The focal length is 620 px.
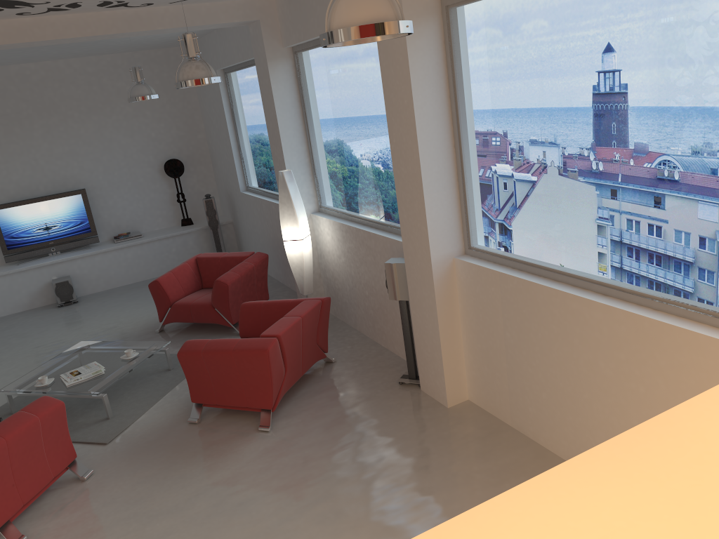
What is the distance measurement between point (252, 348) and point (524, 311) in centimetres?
210

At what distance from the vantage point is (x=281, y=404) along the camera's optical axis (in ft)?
17.6

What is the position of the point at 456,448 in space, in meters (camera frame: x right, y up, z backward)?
(0.69, -1.27, -4.39)

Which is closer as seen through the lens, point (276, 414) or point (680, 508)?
point (680, 508)

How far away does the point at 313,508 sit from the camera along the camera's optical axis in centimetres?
399

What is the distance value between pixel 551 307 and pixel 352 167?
9.46 ft

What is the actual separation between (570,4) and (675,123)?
88 cm

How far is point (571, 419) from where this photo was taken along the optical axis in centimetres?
393

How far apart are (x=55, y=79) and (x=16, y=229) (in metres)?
2.35

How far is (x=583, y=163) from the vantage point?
3.48 meters

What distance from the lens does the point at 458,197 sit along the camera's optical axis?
4580 millimetres

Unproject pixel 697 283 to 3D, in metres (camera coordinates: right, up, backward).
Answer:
(1.64, -0.07, -3.03)

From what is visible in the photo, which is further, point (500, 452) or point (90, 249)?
point (90, 249)

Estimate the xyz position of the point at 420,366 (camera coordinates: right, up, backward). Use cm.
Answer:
(51, -81, -517)

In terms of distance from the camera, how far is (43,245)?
959 cm

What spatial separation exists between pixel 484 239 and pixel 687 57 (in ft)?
6.34

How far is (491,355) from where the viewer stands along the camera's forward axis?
456 centimetres

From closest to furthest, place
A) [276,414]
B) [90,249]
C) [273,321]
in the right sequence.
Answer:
[276,414] → [273,321] → [90,249]

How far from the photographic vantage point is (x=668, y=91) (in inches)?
114

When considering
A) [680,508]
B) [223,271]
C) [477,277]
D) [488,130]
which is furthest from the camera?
[223,271]

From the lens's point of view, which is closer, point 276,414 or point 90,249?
point 276,414

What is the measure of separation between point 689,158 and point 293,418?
3.51 metres

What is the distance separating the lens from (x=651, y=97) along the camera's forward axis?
118 inches
